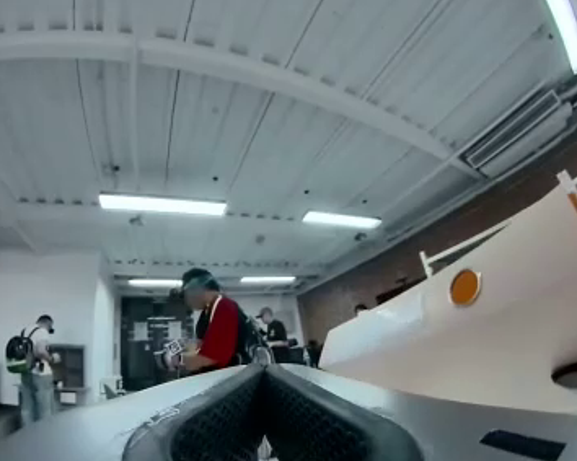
Q1. how much farther is pixel (100, 347) compared to pixel (374, 108)
[A] 0.99 m
[B] 0.59 m
[C] 0.36 m
[D] 1.65 m
A1. A

Q2. Report the point-to-point distance between pixel (114, 28) and pixel (385, 44).
[A] 3.63 m
[B] 1.84 m
[C] 14.08 m
[D] 7.15 m
A2. B

Q3. is pixel (114, 28) closer than 0.55 m to the camera
[A] No
[B] Yes
A3. A

